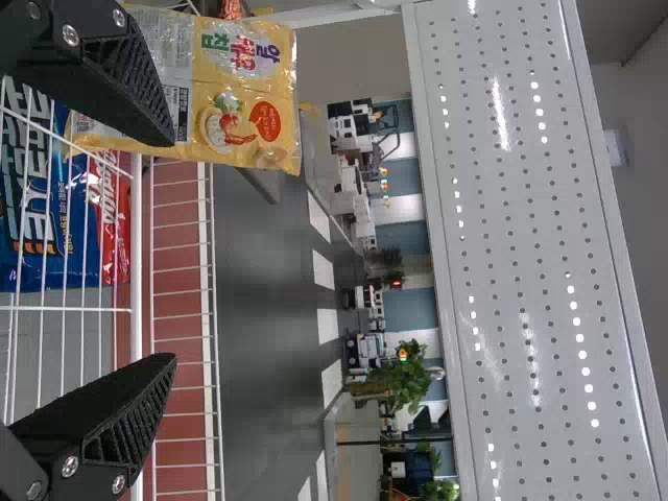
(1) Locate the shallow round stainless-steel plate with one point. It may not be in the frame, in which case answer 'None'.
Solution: None
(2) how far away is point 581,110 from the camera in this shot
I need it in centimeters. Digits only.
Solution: 44.0
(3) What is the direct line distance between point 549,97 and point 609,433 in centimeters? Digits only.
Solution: 34.9
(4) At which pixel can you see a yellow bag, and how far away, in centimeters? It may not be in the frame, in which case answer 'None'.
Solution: 235,94, 44.7 centimeters
